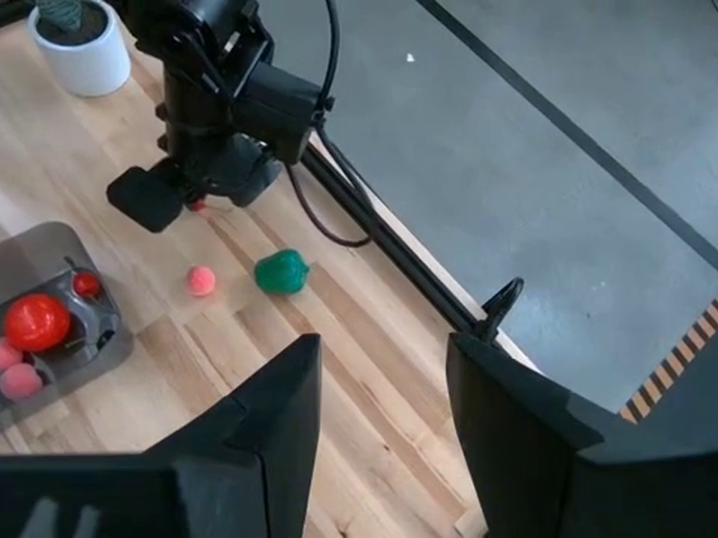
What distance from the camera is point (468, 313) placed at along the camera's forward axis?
547 millimetres

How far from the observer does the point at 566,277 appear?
63.81 inches

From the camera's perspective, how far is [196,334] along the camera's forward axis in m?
0.508

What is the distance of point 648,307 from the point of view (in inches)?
63.69

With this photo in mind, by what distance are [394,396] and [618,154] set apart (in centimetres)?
176.5

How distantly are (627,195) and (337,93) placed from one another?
44.71 inches

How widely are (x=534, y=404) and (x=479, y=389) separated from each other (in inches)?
0.60

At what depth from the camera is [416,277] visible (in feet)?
1.841

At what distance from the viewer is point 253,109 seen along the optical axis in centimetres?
38.3

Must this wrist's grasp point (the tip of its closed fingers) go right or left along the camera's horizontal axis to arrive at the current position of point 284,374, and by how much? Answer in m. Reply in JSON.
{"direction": "left", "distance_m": 0.020}

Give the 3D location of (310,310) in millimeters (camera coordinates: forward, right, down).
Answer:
(537, -54, 46)

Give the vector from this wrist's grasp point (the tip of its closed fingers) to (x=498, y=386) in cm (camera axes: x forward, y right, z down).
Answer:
(-3.1, 1.5, 0.0)

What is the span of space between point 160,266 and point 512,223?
1.378m

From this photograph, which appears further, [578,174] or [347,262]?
[578,174]

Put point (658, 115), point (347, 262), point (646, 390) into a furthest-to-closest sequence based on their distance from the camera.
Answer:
point (658, 115) > point (646, 390) > point (347, 262)

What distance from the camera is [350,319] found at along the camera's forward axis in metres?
0.540

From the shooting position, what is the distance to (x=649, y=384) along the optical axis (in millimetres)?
1477

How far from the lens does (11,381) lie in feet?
1.436

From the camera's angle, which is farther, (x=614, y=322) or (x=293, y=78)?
(x=614, y=322)

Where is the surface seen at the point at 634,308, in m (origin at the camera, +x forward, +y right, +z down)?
(1.608, 0.902, 0.130)

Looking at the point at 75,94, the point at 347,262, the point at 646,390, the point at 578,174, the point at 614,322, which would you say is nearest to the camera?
the point at 347,262

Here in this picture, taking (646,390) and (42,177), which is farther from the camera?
(646,390)

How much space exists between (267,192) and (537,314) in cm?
119.6

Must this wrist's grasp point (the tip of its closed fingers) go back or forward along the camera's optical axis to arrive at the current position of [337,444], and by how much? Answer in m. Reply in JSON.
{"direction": "forward", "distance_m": 0.375}

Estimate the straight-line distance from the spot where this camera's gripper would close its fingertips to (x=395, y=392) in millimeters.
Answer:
421

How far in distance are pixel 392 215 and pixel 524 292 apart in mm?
1107

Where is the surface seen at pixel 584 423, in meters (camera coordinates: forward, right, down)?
(0.066, 0.030, 0.021)
